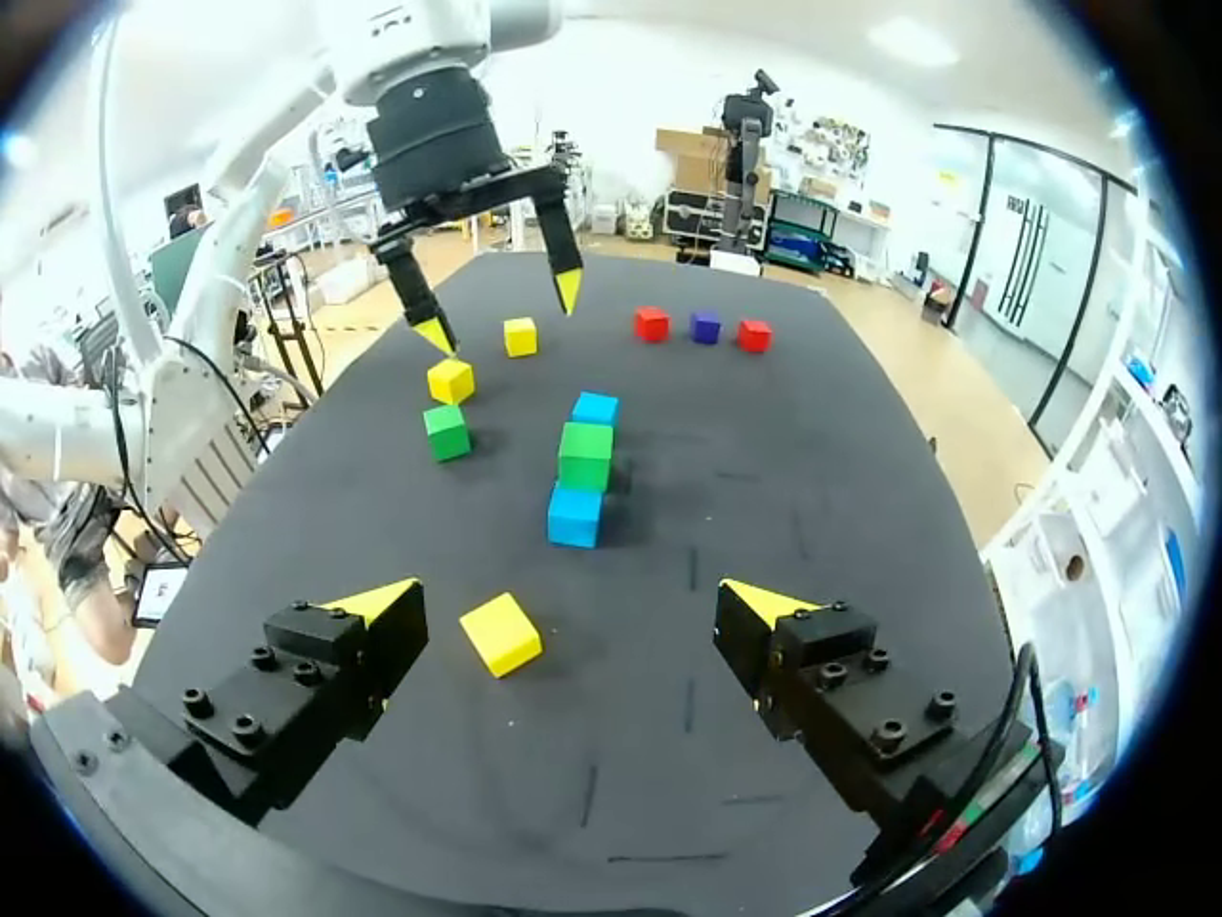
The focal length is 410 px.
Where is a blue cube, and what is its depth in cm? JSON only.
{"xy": [575, 511], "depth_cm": 23.8}
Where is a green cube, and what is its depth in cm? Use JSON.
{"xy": [587, 444], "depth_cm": 23.9}
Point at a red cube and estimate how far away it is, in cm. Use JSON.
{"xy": [652, 319], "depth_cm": 43.4}
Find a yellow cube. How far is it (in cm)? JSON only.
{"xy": [503, 635], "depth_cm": 17.9}
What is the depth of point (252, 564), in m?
0.218
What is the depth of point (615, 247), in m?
3.338
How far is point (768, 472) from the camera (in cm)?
30.6
